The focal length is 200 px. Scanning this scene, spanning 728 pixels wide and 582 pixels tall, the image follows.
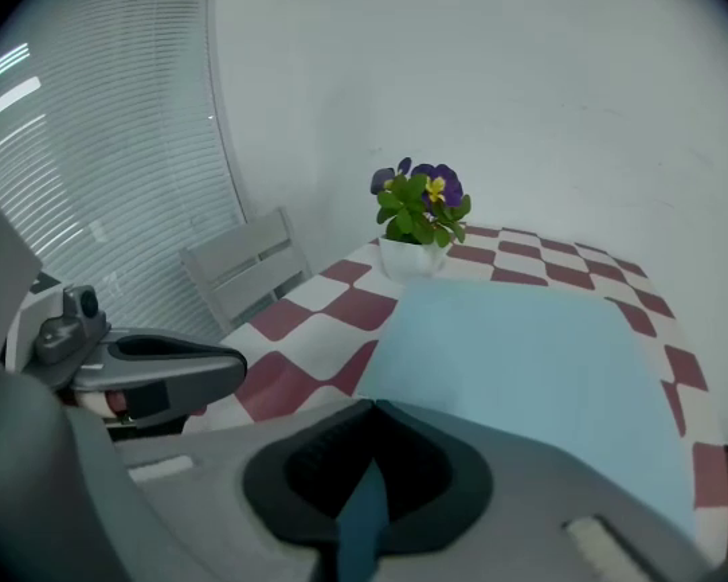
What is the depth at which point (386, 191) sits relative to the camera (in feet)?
0.70

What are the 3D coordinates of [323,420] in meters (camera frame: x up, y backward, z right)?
(-0.058, -0.081, -0.019)

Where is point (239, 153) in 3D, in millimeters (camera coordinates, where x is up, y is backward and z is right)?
(409, -496, -371)

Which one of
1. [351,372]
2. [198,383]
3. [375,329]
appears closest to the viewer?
[198,383]

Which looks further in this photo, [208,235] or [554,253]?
[208,235]

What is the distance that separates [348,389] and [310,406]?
0.115ft

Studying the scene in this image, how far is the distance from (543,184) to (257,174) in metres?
0.78

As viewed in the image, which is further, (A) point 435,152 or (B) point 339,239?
(B) point 339,239

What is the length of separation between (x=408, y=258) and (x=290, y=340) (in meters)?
0.17

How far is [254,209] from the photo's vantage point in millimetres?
589

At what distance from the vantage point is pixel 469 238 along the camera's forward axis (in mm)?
395

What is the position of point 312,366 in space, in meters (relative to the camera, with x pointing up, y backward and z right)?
(-0.073, -0.188, -0.051)

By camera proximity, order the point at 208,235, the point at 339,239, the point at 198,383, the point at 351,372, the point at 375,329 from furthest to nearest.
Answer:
the point at 339,239 → the point at 208,235 → the point at 375,329 → the point at 351,372 → the point at 198,383

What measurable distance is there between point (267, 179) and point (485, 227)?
0.66 meters

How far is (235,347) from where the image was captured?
22.6 cm

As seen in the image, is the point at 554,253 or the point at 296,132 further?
the point at 296,132

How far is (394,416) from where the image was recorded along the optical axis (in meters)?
0.09

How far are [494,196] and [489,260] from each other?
23.9 cm

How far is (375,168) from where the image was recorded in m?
0.57

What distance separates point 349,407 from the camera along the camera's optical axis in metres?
0.10

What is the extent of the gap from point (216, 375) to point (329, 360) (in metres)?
0.10

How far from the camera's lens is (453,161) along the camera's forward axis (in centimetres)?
43.8

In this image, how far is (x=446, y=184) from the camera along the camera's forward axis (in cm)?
19.4
